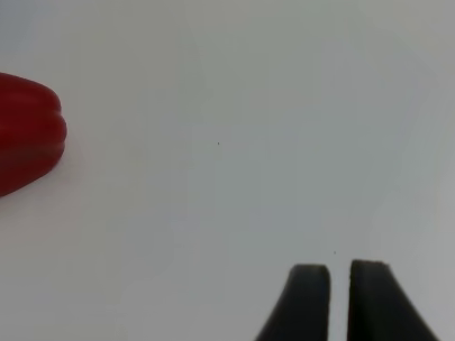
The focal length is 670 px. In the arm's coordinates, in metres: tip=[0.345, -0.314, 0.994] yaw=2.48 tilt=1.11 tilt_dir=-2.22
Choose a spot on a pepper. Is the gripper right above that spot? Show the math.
Pepper: pixel (12, 122)
Spot straight below the gripper: below the image
Error right in the image ~ -0.186 m
Error up in the image ~ 0.214 m
Image right, in the arm's axes = (cos(yaw), sin(yaw)) = (cos(2.48), sin(2.48)) = (-0.789, 0.614)
Image up, in the arm's axes = (-sin(yaw), cos(yaw)) = (-0.614, -0.789)
Move = error right * image right + error up * image up = -0.186 * (-0.789, 0.614) + 0.214 * (-0.614, -0.789) = (0.015, -0.283) m
Goal = tip + move = (0.345, -0.314) + (0.015, -0.283) = (0.360, -0.597) m
Length of the move = sqrt(0.015**2 + (-0.283)**2) = 0.283 m
Lined up (within 0.02 m)? 0.283 >= 0.02, so no
